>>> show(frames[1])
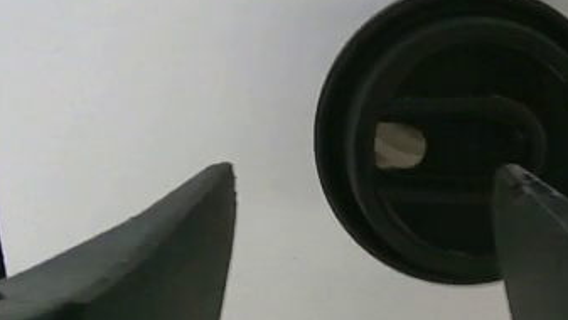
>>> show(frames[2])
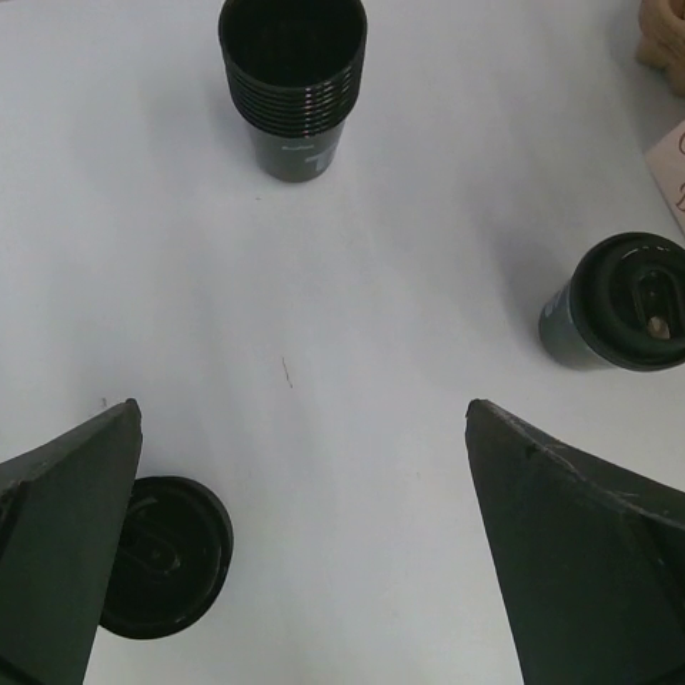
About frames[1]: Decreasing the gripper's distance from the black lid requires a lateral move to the right.
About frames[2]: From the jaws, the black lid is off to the left as seen in the photo.
